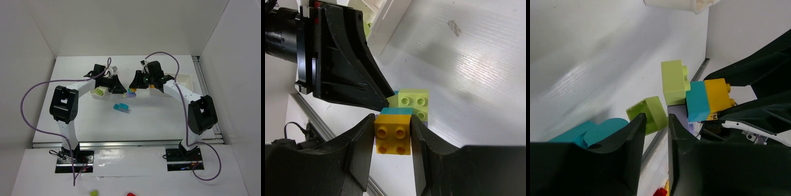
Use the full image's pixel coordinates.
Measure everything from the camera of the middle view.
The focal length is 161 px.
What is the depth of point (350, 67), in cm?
17.3
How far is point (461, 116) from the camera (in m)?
0.259
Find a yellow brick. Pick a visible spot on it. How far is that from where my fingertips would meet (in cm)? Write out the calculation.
Where the fingertips would meet: at (392, 117), depth ≈ 14.9 cm
Yellow brick: at (392, 138), depth ≈ 13.7 cm
Forward = object depth - fingertip depth = 13.7 - 14.9 = -1.2 cm
Right of the fingertips ≈ 0.0 cm
Down from the fingertips ≈ 1.7 cm
Total distance = √(forward² + right² + down²) = √((-1.2)² + 0.0² + 1.7²) = 2.1 cm
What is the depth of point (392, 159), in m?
0.359
